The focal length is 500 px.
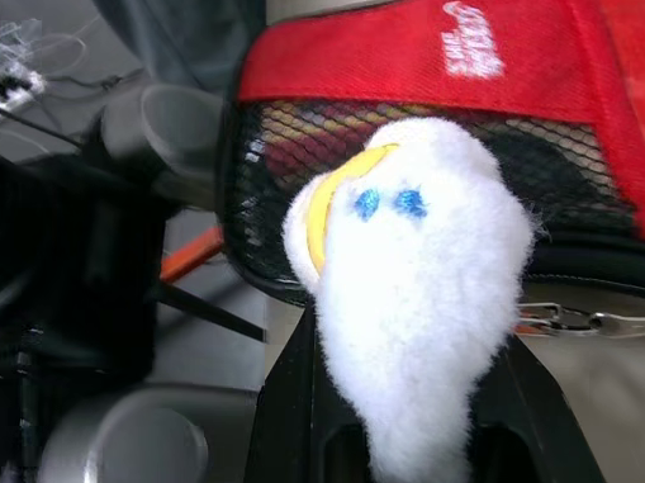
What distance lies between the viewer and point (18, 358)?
0.244 metres

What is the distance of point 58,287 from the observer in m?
0.249

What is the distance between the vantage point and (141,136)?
0.332m

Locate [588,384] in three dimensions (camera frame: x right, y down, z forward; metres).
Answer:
(0.064, 0.035, 0.118)

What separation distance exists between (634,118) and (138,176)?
0.293 meters

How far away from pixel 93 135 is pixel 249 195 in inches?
9.35

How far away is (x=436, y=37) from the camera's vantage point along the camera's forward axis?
0.536 ft

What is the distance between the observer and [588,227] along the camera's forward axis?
0.121 m

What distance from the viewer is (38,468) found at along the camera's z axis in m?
0.249

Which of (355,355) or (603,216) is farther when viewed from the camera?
(603,216)

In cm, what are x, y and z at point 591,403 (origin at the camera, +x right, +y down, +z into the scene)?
(6.5, 3.9, 11.7)

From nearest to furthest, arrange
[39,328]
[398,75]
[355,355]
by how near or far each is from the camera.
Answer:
1. [355,355]
2. [398,75]
3. [39,328]

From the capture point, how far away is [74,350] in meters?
0.258

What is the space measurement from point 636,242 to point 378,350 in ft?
0.302

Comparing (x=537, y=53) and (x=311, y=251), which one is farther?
(x=537, y=53)

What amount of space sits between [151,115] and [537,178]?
275mm

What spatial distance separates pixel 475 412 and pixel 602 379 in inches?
3.02

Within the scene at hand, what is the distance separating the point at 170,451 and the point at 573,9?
0.266m

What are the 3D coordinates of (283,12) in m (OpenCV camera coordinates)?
(-0.016, -0.096, 0.209)

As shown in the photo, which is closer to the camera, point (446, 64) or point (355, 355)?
point (355, 355)

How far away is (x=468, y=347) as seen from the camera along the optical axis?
6.0 centimetres

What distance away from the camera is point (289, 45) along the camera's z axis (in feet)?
0.587

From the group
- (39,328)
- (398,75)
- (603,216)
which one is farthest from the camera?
(39,328)
